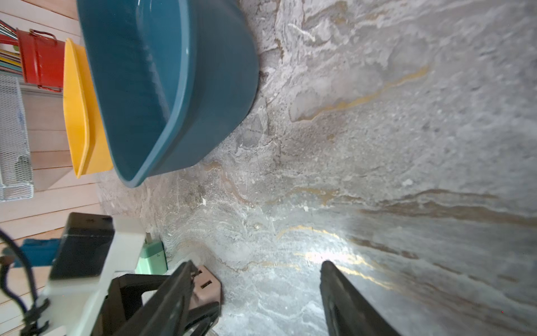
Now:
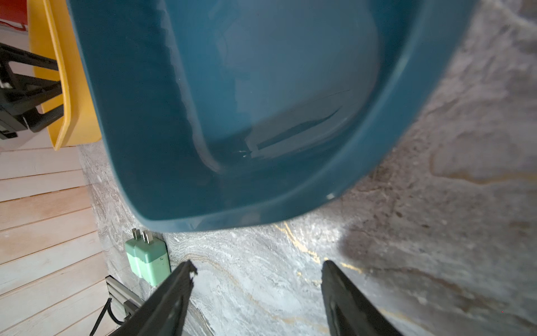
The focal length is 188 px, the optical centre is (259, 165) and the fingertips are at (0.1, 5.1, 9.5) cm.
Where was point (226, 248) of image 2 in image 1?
[201, 225]
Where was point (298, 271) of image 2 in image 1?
[244, 221]
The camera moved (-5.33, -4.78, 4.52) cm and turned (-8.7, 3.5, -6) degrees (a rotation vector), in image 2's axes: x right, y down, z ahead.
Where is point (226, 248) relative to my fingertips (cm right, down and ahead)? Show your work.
Match in image 1: (201, 225)
Lens distortion: small
Without the rotation = (201, 225) rotated by (8.7, -3.5, 6) degrees = (186, 189)
Shift in y = 189 - 248 = -59 px
Pixels from centre = 189 - 165 = 24 px
Depth = (focal length * move down - pixels from centre * move ahead) / shift = (188 * (-4.78) - 24 * 4.52) / (-59) = (-898.64 - 108.48) / (-59) = -1007.12 / (-59) = 17.1 cm
Right of the camera ≈ -3.0 cm
Down from the camera ≈ 7.0 cm
From the fingertips = (right, down, depth) - fingertips = (-3.0, 7.0, 17.1) - (0.1, 5.1, 9.5) = (-3.1, 1.9, 7.6) cm
Between the fingers? no
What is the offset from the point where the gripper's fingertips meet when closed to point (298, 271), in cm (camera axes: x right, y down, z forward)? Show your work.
Match in image 1: (244, 221)
Lens distortion: small
Without the rotation = (244, 221) rotated by (8.7, -3.5, 6) degrees = (229, 189)
Shift in y = 189 - 271 = -82 px
Pixels from centre = 189 - 165 = 24 px
Depth = (focal length * move down - pixels from centre * move ahead) / shift = (188 * (-4.78) - 24 * 4.52) / (-82) = (-898.64 - 108.48) / (-82) = -1007.12 / (-82) = 12.3 cm
Right of the camera ≈ 2.6 cm
Down from the camera ≈ 6.4 cm
From the fingertips = (right, down, depth) - fingertips = (2.6, 6.4, 12.3) - (0.1, 5.1, 9.5) = (2.5, 1.3, 2.8) cm
Between the fingers? no
